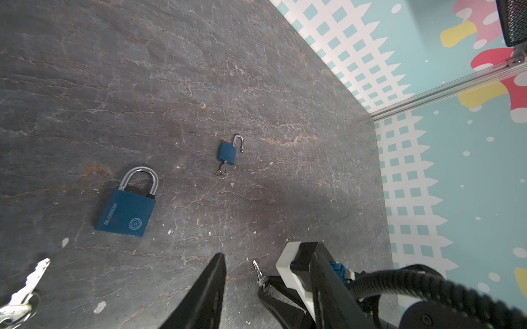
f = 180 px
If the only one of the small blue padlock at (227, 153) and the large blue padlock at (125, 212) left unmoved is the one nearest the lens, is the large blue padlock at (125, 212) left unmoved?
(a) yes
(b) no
a
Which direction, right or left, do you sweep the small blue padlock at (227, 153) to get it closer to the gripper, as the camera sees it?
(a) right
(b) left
a
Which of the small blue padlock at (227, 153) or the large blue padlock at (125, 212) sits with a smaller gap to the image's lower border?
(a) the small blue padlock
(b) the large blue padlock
b
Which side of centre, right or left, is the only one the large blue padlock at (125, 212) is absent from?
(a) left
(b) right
b
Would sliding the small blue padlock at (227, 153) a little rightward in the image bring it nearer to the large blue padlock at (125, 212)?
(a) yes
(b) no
b
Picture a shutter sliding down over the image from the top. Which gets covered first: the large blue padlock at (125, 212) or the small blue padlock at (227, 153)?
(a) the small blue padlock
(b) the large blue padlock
a
